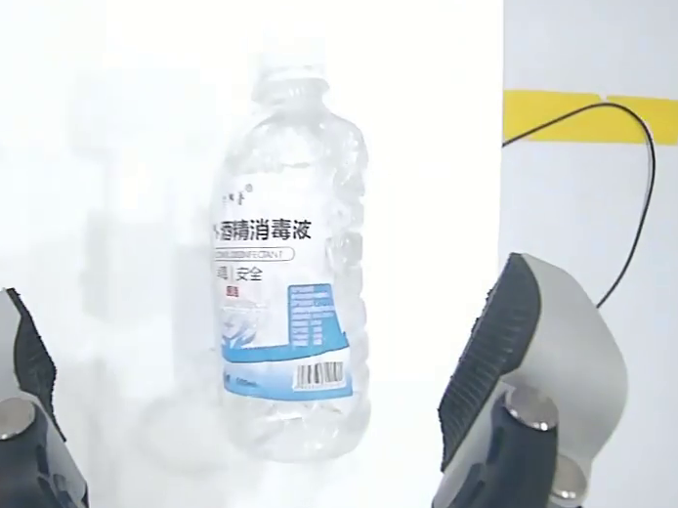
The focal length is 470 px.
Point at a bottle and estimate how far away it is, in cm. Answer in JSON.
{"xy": [287, 245], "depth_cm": 18.3}
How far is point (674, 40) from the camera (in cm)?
94.6
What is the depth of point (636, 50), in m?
0.923
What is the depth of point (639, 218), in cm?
94.6
